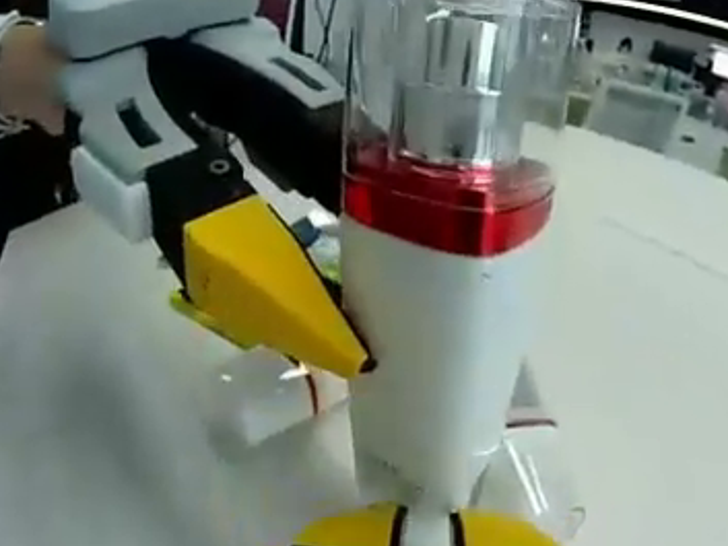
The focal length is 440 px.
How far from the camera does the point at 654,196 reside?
1.681 feet

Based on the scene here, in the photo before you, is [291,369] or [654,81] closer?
[291,369]

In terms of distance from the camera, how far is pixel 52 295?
29.5 cm

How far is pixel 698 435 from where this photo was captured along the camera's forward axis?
16.4 cm

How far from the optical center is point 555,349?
0.764 ft

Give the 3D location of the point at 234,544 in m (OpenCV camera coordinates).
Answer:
(-0.052, 0.099, 0.136)

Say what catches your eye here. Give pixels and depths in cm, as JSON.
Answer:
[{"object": "bottle", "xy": [442, 277], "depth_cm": 8.1}]

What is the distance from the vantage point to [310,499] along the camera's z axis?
155mm

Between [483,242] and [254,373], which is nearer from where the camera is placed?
[483,242]

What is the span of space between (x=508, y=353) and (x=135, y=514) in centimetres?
16.1

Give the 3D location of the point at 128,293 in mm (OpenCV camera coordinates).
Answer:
(-176, 12, 293)

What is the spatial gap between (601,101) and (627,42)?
3711mm

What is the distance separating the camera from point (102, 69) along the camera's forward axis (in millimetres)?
110

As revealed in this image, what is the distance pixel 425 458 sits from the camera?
99 mm

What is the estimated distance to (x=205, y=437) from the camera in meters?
0.182

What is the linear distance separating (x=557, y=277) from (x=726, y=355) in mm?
142

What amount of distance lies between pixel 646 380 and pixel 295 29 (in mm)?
658
